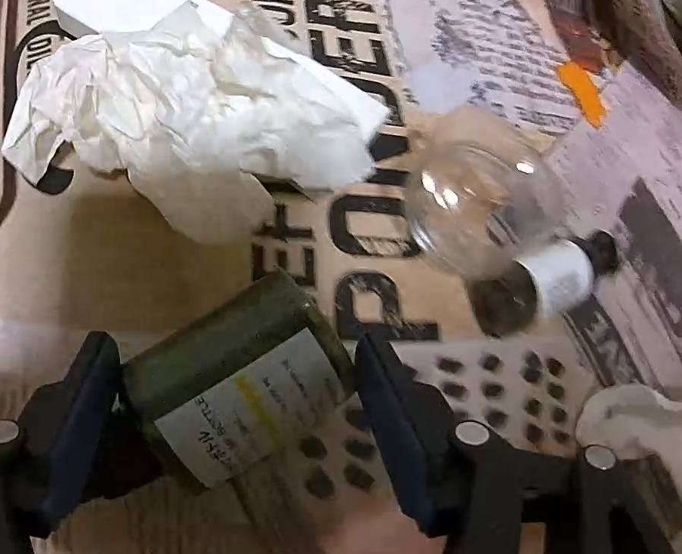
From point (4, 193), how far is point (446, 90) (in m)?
0.21

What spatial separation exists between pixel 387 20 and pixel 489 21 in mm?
83

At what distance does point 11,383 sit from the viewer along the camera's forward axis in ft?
0.39

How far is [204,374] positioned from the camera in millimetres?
102

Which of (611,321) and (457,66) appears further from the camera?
(457,66)

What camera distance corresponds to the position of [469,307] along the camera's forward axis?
0.18 meters

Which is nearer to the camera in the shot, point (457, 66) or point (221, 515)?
point (221, 515)

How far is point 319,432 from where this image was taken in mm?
144

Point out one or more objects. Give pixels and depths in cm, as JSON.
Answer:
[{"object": "white box", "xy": [124, 3], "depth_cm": 16.4}]

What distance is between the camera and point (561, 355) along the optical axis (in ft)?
0.60

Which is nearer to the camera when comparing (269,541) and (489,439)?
(489,439)

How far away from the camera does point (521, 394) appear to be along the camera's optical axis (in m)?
0.17

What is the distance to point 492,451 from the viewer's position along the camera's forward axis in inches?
3.11

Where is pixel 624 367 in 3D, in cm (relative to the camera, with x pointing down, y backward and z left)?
(4.6, -19.3, -14.0)

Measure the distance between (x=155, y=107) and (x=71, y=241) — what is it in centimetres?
6.0

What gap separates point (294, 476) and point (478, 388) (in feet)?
0.24

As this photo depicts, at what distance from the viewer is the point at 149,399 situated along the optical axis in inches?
3.89

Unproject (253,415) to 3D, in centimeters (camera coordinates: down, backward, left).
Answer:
(3.3, -10.6, 2.0)
